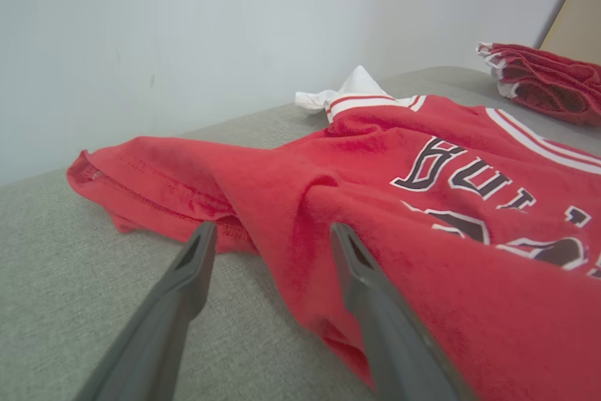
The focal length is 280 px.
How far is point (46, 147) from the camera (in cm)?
35.3
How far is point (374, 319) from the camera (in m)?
0.069
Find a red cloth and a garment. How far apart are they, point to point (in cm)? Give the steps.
Red cloth: pixel (567, 88), depth ≈ 26.6 cm
Garment: pixel (489, 214), depth ≈ 14.4 cm
Gap in the image plane ≈ 22.8 cm
Depth gap = 26.6 − 14.4 = 12.2 cm
Total distance = √(gap in the image plane² + depth gap²) = √(22.8² + 12.2²) = 25.9 cm
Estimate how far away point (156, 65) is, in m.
0.368
